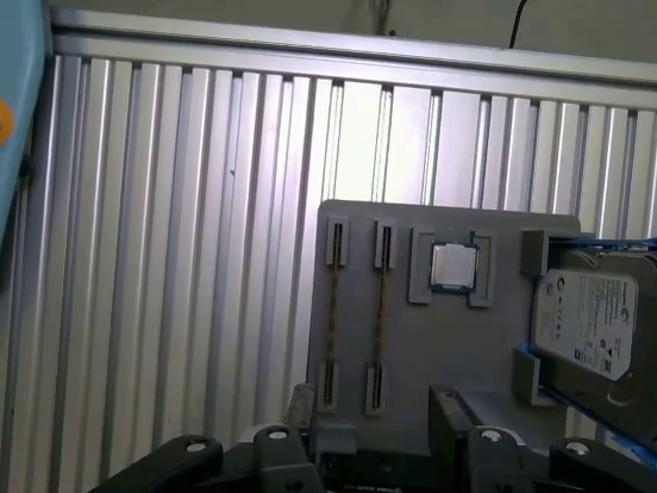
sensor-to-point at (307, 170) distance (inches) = 14.6
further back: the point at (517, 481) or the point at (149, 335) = point at (149, 335)
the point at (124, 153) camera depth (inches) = 14.7
